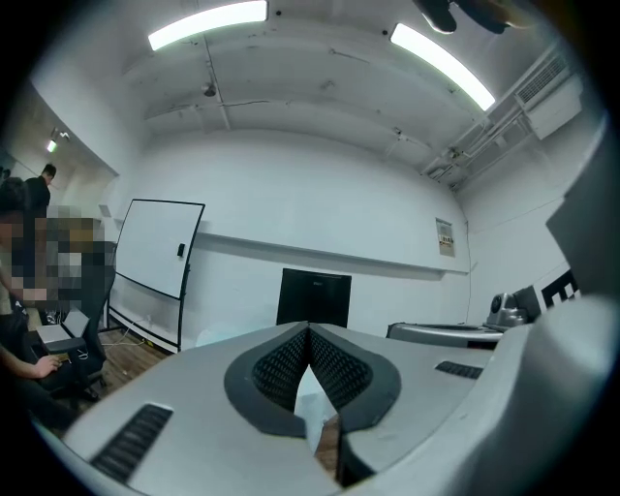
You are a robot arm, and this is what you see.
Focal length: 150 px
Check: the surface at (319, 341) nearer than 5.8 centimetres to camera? no
